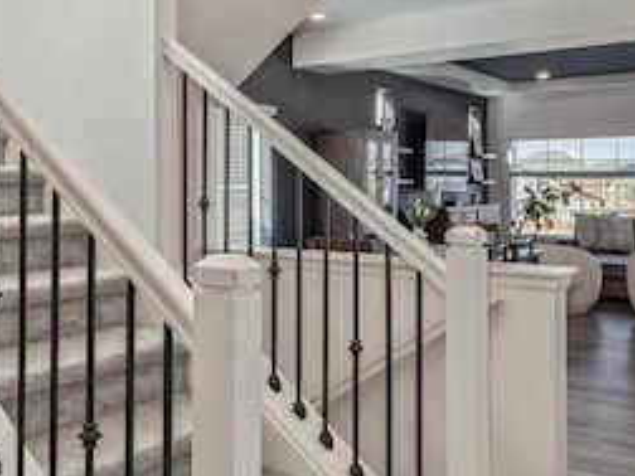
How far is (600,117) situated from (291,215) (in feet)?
20.0

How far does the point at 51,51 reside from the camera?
3143 millimetres

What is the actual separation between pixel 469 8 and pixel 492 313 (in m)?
4.27

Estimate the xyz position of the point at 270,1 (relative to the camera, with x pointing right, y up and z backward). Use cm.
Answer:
(-22, 110, -355)

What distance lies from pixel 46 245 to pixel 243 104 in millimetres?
878

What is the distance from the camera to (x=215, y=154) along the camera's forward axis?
4868mm

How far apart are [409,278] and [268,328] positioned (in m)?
0.67

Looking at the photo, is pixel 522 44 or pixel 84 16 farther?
pixel 522 44

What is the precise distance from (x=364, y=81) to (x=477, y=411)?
7.14 metres

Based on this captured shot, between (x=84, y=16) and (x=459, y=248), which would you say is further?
(x=84, y=16)

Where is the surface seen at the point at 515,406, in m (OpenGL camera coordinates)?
(0.72, -0.64, -3.32)

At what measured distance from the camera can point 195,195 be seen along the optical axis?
3425 millimetres

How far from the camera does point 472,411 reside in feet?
7.38

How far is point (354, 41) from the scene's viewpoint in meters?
7.30

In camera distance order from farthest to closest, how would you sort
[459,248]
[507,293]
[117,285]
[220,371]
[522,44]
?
1. [522,44]
2. [507,293]
3. [117,285]
4. [459,248]
5. [220,371]

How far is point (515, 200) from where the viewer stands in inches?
504

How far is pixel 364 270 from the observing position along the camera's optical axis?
11.2 ft

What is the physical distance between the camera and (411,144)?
10.1 metres

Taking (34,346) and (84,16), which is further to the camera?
(84,16)

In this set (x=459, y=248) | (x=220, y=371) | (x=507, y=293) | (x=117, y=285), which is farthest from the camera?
(x=507, y=293)

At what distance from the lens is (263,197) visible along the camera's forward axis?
22.0 ft

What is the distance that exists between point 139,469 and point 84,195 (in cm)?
93

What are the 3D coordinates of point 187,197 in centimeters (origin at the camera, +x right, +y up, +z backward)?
(-53, 16, -309)
